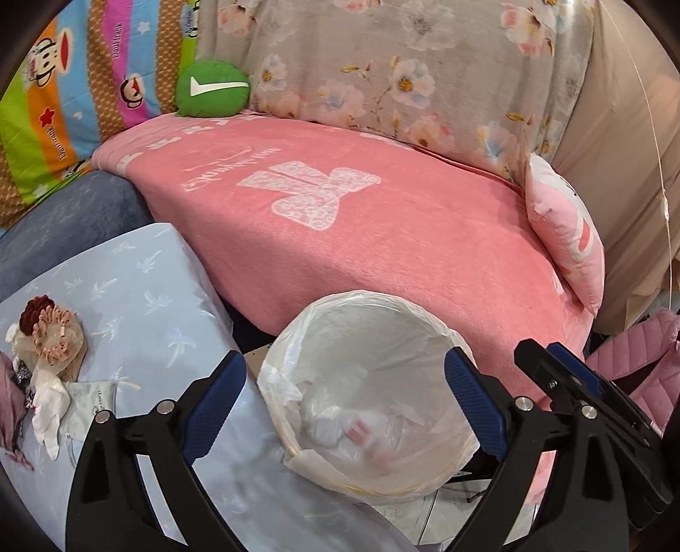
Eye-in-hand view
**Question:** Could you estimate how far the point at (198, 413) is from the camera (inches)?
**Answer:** It's 2.7 inches away.

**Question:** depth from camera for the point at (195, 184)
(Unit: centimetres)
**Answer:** It's 42.8 centimetres away.

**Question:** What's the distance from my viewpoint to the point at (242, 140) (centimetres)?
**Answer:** 64.4 centimetres, roughly.

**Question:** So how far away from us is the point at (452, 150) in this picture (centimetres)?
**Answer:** 76.3 centimetres from the camera.

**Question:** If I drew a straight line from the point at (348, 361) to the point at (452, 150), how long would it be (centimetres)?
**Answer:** 76.1 centimetres or so.

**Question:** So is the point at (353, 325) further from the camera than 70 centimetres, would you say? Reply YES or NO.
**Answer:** NO

